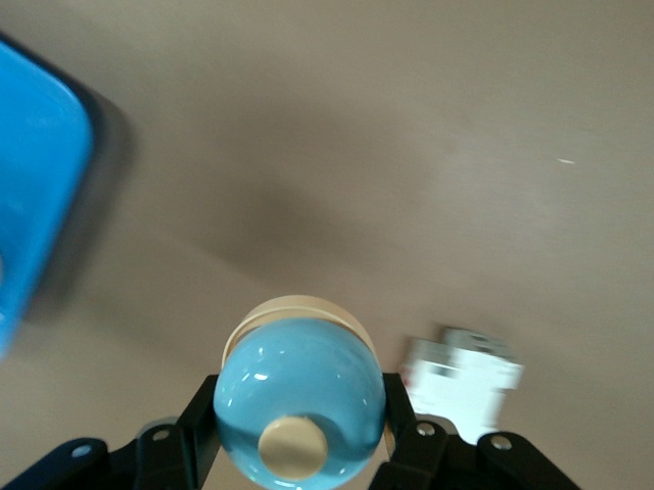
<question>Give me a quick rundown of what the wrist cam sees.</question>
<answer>A glossy light-blue dome with a cream button and cream rim sits between two black gripper fingers at the bottom. A small white and grey device lies to its right, and part of a bright blue object shows at the left edge. Everything is on a plain beige-grey surface with some soft shadows.</answer>
<question>Looking at this photo, what's the depth of the point at [158, 65] in centimeters? Leave out the unit.</question>
<answer>29.1</answer>
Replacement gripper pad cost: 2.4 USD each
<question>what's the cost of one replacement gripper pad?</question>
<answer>One replacement gripper pad costs 2.4 USD.</answer>
<question>What's the depth of the white breaker at [460, 380] in this frame in centimeters? Leave out the unit.</question>
<answer>28.7</answer>
<question>Can you tell me which is farther away, the point at [405, 258] or the light-blue bell at [299, 403]?</question>
<answer>point at [405, 258]</answer>
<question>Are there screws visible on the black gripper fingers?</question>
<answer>Yes, there are silver screw heads on both fingers.</answer>
<question>How far does the white breaker at [460, 380] sit from the light-blue bell at [299, 403] in centimeters? Leave out the unit.</question>
<answer>20.4</answer>
